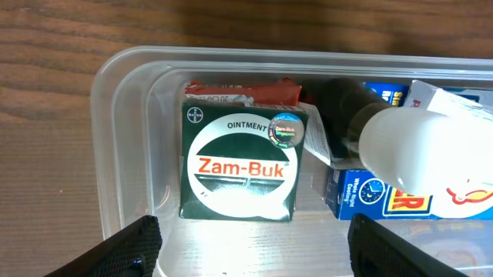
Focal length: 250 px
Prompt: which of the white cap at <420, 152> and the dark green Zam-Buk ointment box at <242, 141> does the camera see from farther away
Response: dark green Zam-Buk ointment box

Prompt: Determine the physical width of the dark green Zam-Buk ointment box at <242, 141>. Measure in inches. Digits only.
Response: 2.3

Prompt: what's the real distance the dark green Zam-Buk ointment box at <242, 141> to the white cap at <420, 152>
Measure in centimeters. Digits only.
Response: 7.4

